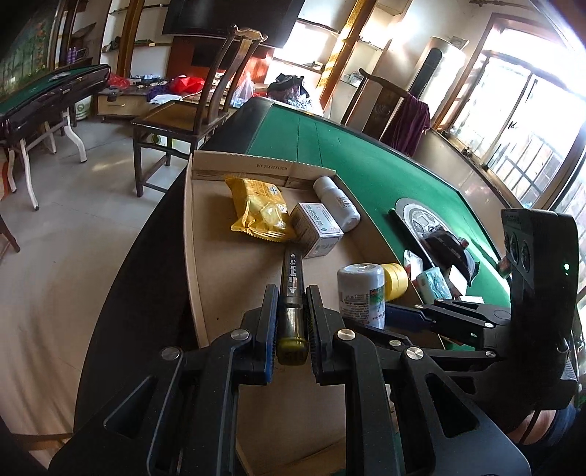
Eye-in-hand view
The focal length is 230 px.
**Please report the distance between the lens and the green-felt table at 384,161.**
57.9 cm

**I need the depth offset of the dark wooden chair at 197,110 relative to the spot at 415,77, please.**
-60.3 cm

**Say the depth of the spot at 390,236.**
33.2 cm

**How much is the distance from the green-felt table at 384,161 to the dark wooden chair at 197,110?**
76.6 cm

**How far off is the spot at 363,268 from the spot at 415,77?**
219.9 cm

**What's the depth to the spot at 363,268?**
15.3 cm

